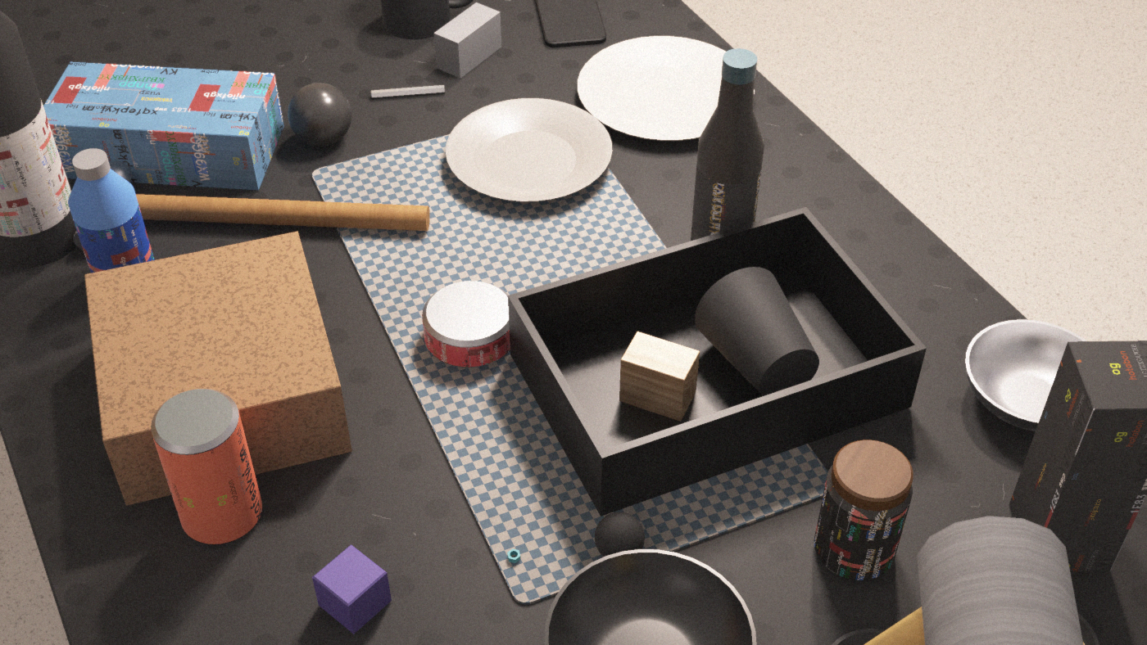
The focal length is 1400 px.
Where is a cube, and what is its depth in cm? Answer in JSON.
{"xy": [352, 588], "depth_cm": 105.1}
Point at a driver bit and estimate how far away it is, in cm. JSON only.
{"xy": [408, 92], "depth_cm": 155.4}
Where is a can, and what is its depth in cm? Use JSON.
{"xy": [207, 465], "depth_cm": 105.6}
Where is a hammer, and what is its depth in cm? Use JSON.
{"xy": [275, 211], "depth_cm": 138.2}
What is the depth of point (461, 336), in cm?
124.2
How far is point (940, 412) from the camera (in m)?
1.230
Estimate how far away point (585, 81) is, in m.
1.553
